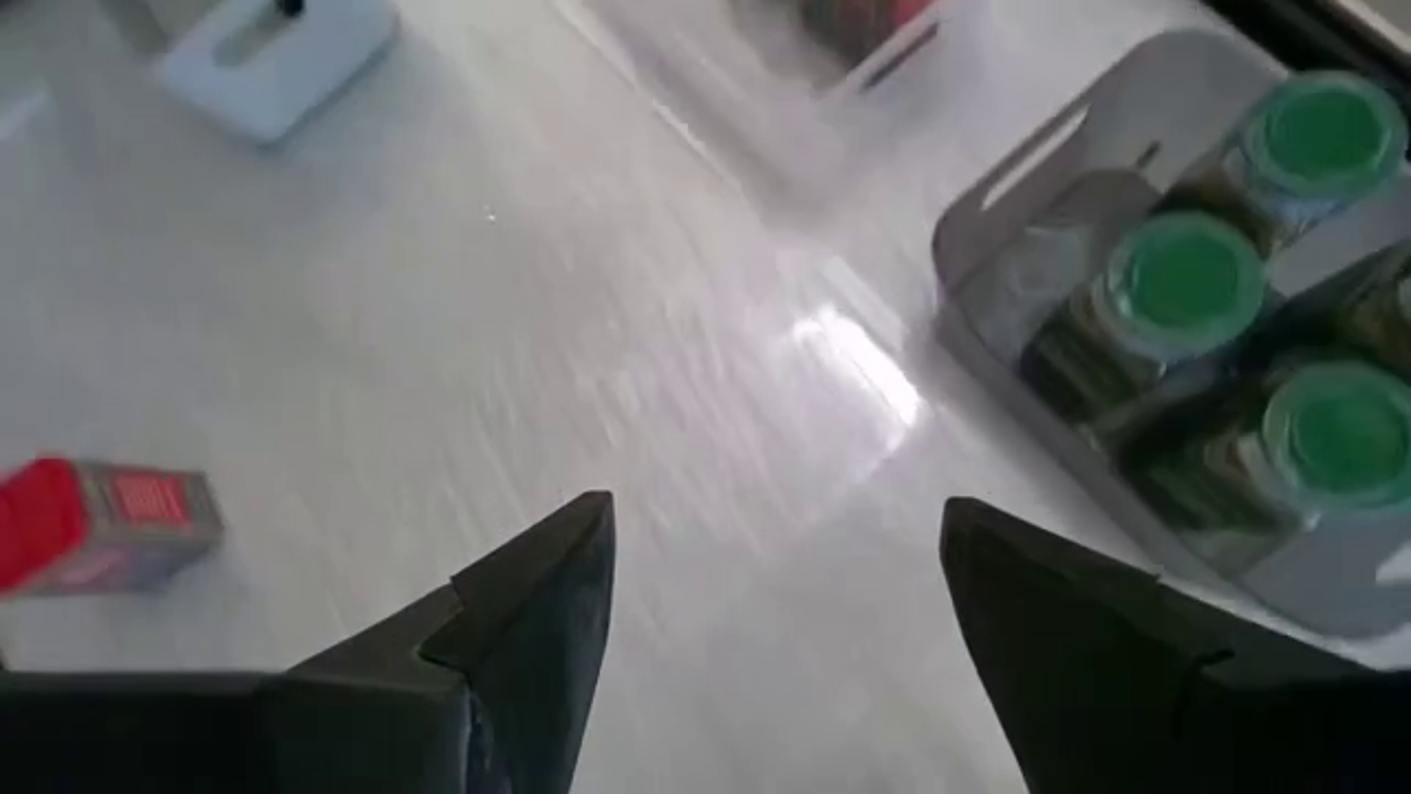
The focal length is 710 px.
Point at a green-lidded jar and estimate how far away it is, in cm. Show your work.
Pixel: (1173, 298)
Endpoints: (1031, 386), (1249, 240)
Size in pixels = sqrt((1249 - 1031)**2 + (386 - 240)**2) = 262 px
True size ~ 8.9 cm
Depth = focal length * true size / size in pixels = 710 * 8.9 / 262 = 24.1 cm
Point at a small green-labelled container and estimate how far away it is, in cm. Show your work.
Pixel: (1295, 459)
Endpoints: (1253, 387), (1305, 530)
Size in pixels = sqrt((1305 - 1253)**2 + (530 - 387)**2) = 152 px
True size ~ 4.6 cm
Depth = focal length * true size / size in pixels = 710 * 4.6 / 152 = 21.5 cm
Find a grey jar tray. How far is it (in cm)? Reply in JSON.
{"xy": [1090, 173], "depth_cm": 34.1}
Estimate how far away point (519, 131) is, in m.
0.42
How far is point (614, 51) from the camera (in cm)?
41.7
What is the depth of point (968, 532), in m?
0.10
